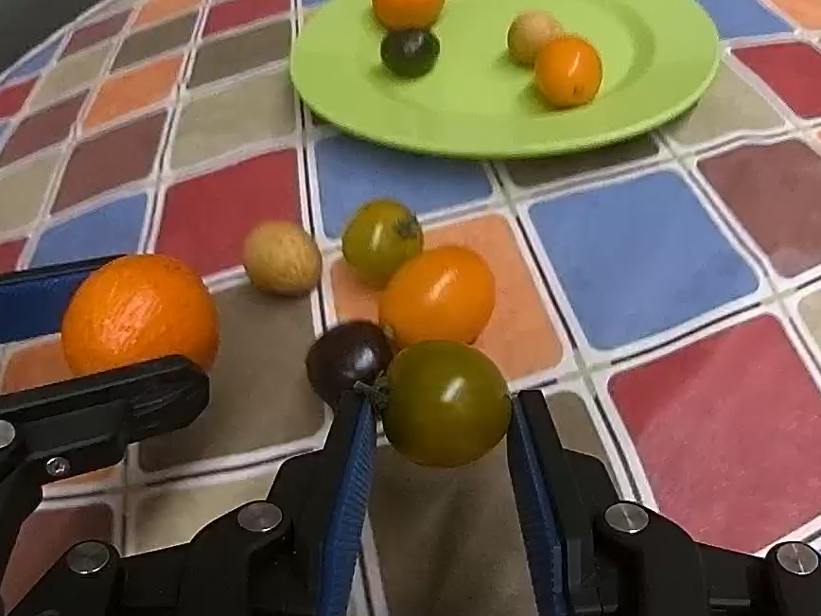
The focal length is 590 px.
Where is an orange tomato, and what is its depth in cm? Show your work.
Location: (440, 296)
Edge pixels: (380, 300), (494, 291)
Size in pixels = sqrt((494 - 380)**2 + (300 - 291)**2) = 114 px
True size ~ 3.3 cm
Depth = focal length * true size / size in pixels = 590 * 3.3 / 114 = 17.1 cm
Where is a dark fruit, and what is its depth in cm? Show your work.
Location: (350, 356)
Edge pixels: (309, 381), (384, 335)
Size in pixels = sqrt((384 - 309)**2 + (381 - 335)**2) = 88 px
True size ~ 2.6 cm
Depth = focal length * true size / size in pixels = 590 * 2.6 / 88 = 17.4 cm
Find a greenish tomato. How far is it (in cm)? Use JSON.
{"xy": [445, 415], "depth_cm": 10.7}
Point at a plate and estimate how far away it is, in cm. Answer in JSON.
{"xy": [477, 103], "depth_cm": 26.1}
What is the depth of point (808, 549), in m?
0.063
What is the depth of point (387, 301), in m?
0.169
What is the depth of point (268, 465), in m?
0.161
